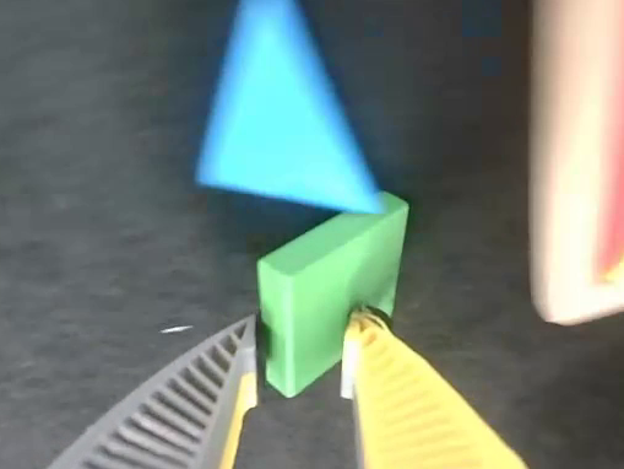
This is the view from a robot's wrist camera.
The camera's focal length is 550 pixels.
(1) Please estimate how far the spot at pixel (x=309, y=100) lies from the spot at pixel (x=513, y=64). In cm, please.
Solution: Estimated: 4 centimetres.
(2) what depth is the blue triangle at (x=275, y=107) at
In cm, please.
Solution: The depth is 11 centimetres.
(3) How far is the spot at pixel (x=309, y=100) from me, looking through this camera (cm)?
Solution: Its depth is about 11 centimetres.
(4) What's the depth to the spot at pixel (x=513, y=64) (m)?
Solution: 0.11 metres or so.
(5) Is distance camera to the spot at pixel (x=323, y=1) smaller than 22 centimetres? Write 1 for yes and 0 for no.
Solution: 1
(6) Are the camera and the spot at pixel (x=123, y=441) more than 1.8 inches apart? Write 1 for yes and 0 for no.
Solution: 1
